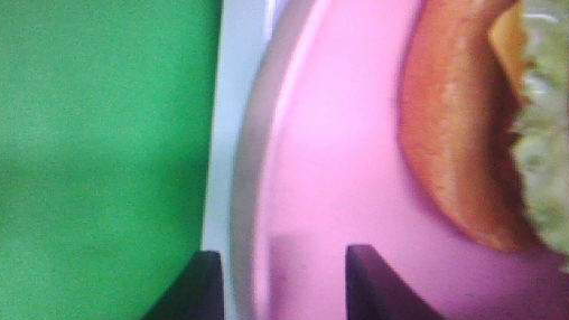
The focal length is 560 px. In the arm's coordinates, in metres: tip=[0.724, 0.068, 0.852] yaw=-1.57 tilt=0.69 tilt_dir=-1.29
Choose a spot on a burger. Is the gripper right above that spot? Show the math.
Burger: at (519, 85)
Spot straight below the gripper: (106, 192)
Offset right in the image: about 0.086 m
Offset up in the image: about 0.039 m
Image right, in the arm's axes = (cos(yaw), sin(yaw)) = (cos(-1.57), sin(-1.57)) = (0.001, -1.000)
Image up, in the arm's axes = (-sin(yaw), cos(yaw)) = (1.000, 0.001)
Move = offset right * image right + offset up * image up = 0.086 * (0.001, -1.000) + 0.039 * (1.000, 0.001) = (0.039, -0.086) m
Goal = tip + move = (0.724, 0.068) + (0.039, -0.086) = (0.763, -0.018) m
Distance to move = sqrt(0.039^2 + (-0.086)^2) = 0.094 m
Lined up (within 0.02 m)? 0.094 >= 0.02, so no
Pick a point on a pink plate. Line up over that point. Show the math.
Pink plate: at (325, 184)
Spot straight below the gripper: (106, 192)
Offset right in the image: about 0.051 m
Offset up in the image: about 0.006 m
Image right, in the arm's axes = (cos(yaw), sin(yaw)) = (cos(-1.57), sin(-1.57)) = (0.001, -1.000)
Image up, in the arm's axes = (-sin(yaw), cos(yaw)) = (1.000, 0.001)
Move = offset right * image right + offset up * image up = 0.051 * (0.001, -1.000) + 0.006 * (1.000, 0.001) = (0.006, -0.051) m
Goal = tip + move = (0.724, 0.068) + (0.006, -0.051) = (0.730, 0.017) m
Distance to move = sqrt(0.006^2 + (-0.051)^2) = 0.051 m
Already lined up (within 0.02 m)? 0.051 >= 0.02, so no
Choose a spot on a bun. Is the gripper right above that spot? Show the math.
Bun: at (456, 99)
Spot straight below the gripper: (106, 192)
Offset right in the image: about 0.083 m
Offset up in the image: about 0.034 m
Image right, in the arm's axes = (cos(yaw), sin(yaw)) = (cos(-1.57), sin(-1.57)) = (0.001, -1.000)
Image up, in the arm's axes = (-sin(yaw), cos(yaw)) = (1.000, 0.001)
Move = offset right * image right + offset up * image up = 0.083 * (0.001, -1.000) + 0.034 * (1.000, 0.001) = (0.034, -0.083) m
Goal = tip + move = (0.724, 0.068) + (0.034, -0.083) = (0.758, -0.015) m
Distance to move = sqrt(0.034^2 + (-0.083)^2) = 0.090 m
Lined up (within 0.02 m)? 0.090 >= 0.02, so no
